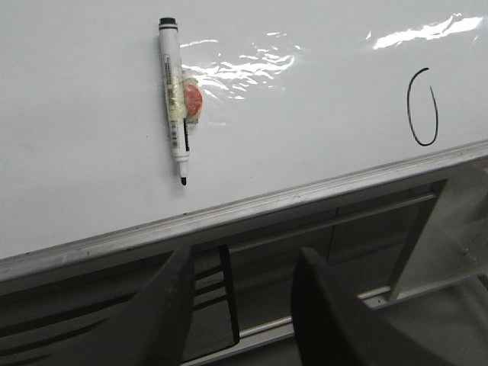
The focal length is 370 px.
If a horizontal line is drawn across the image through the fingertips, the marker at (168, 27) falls above it.
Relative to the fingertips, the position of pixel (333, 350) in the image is lower.
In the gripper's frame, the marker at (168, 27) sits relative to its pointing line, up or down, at 7.1 cm up.
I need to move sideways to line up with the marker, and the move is 5.5 cm left.
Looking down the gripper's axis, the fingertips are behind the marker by 21.4 cm.
